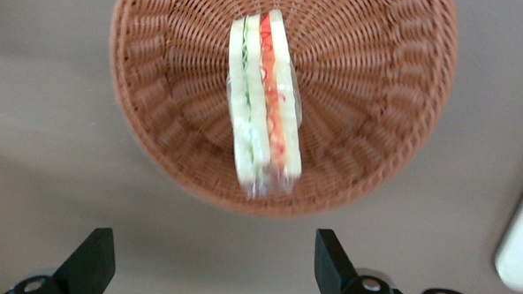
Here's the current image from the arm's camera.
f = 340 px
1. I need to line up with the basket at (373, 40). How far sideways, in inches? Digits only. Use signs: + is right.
5.3
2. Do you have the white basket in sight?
No.
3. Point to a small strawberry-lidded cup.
Small strawberry-lidded cup not found.
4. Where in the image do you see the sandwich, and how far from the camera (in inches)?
(262, 104), 10.2 in
